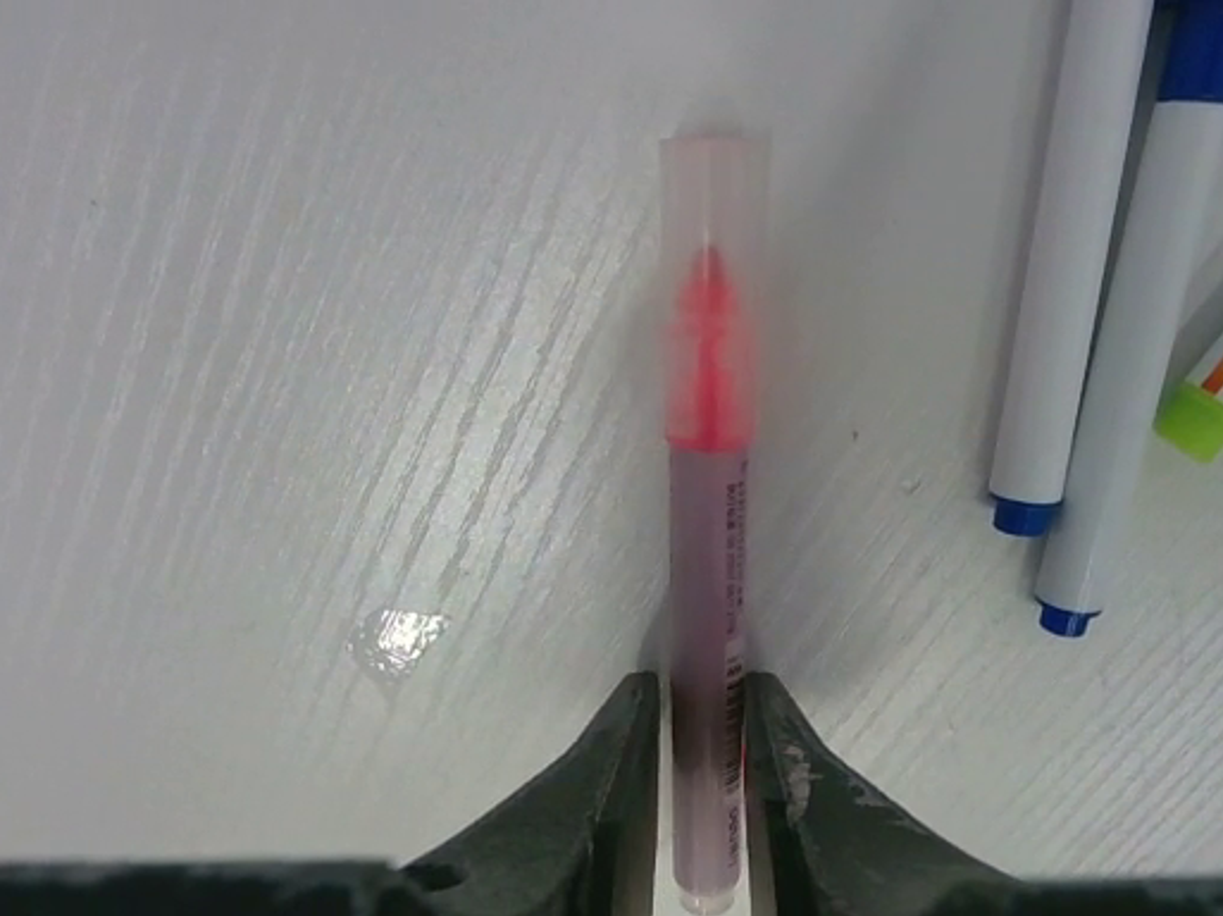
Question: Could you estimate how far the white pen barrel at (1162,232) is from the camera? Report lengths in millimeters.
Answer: Approximately 113 millimeters.

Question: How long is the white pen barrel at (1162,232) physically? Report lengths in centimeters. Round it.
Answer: I'd say 7 centimeters.

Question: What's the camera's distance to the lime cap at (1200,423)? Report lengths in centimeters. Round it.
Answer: It's 12 centimeters away.

